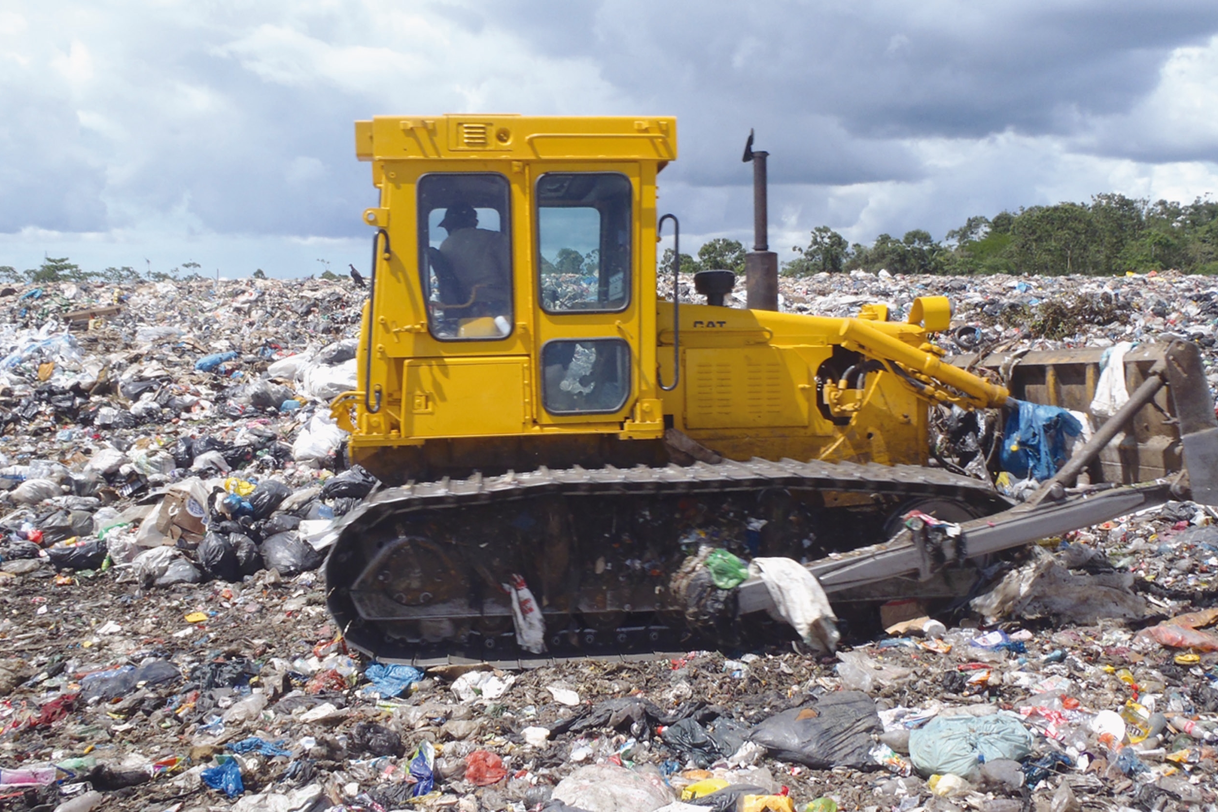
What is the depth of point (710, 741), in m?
3.572
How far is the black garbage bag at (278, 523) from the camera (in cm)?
632.8
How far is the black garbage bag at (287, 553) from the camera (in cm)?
592.2
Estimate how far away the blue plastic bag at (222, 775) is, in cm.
331.4
